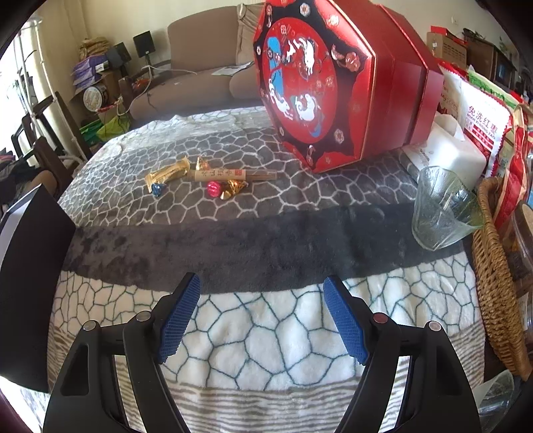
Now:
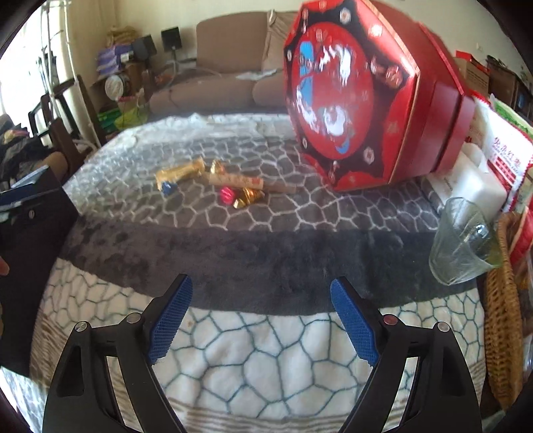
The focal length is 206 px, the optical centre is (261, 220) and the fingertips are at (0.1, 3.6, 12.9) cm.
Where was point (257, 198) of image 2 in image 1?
[241, 188]
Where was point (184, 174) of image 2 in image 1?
[171, 174]
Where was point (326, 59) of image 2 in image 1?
[292, 51]
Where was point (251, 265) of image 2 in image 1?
[242, 249]
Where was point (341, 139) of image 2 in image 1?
[313, 124]
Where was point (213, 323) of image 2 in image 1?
[213, 305]
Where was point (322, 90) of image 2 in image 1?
[291, 80]
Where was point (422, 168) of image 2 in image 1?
[394, 143]
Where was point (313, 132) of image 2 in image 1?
[288, 120]
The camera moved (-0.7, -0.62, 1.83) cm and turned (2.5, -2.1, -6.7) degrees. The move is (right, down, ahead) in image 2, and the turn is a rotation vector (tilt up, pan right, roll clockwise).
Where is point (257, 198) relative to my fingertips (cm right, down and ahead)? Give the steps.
In image 1: (241, 188)
Lens distortion: small
Corrected for the turn = (241, 188) rotated by (-2.5, 2.1, 6.7) degrees = (252, 196)
Shift in x = 252 - 257 = -5 px, too small to triangulate
Depth: about 25.9 cm
Right of the camera = (x - centre x) * depth / focal length = (257 - 261) * 25.9 / 206 = -0.5 cm
Down from the camera = (y - centre y) * depth / focal length = (198 - 220) * 25.9 / 206 = -2.8 cm
Offset = (right, down, depth) - fingertips = (-0.5, -2.8, 25.9) - (0.1, 3.6, 12.9) = (-0.6, -6.4, 13.0) cm
Between the fingers? no
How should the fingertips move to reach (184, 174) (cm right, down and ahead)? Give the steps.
In image 1: (171, 174)
Lens distortion: small
Corrected for the turn = (171, 174) rotated by (-2.5, 2.1, 6.7) degrees = (186, 174)
Shift in x = 186 - 184 = 2 px, too small to triangulate
Depth: about 29.5 cm
Right of the camera: about -12.0 cm
Down from the camera: about -7.2 cm
Offset = (right, down, depth) - fingertips = (-12.0, -7.2, 29.5) - (0.1, 3.6, 12.9) = (-12.1, -10.8, 16.6) cm
Between the fingers? no
